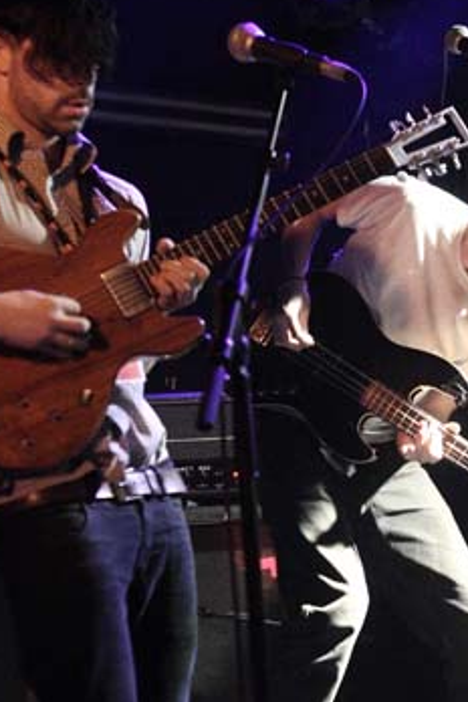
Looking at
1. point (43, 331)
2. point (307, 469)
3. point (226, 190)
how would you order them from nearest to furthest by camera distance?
point (43, 331)
point (307, 469)
point (226, 190)

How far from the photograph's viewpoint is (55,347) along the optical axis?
2.37 meters

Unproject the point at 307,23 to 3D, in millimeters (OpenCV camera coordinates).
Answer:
(310, -1370, 5310)

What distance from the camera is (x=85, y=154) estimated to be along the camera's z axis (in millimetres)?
2660

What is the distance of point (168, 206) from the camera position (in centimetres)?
587

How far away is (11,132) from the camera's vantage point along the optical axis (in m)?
2.56

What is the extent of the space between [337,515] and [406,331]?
627 mm

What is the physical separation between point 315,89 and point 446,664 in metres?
3.10

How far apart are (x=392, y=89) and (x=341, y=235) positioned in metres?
0.73

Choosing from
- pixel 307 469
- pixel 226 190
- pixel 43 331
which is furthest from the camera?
pixel 226 190

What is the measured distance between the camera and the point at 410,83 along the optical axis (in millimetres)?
5970

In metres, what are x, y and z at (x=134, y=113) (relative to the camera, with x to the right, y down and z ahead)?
(-0.42, -1.01, 5.40)

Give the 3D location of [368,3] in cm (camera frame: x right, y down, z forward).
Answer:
(57, -147, 536)

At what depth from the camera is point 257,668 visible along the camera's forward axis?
2.11 m

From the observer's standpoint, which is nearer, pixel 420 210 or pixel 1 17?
pixel 1 17

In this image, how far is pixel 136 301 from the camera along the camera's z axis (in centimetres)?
249

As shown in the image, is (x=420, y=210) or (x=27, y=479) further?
(x=420, y=210)

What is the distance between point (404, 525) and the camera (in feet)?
13.2

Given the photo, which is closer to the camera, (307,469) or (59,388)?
(59,388)

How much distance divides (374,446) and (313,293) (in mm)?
534

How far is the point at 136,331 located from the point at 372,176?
2.85 ft

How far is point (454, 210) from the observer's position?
13.7 ft

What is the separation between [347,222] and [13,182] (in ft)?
5.87
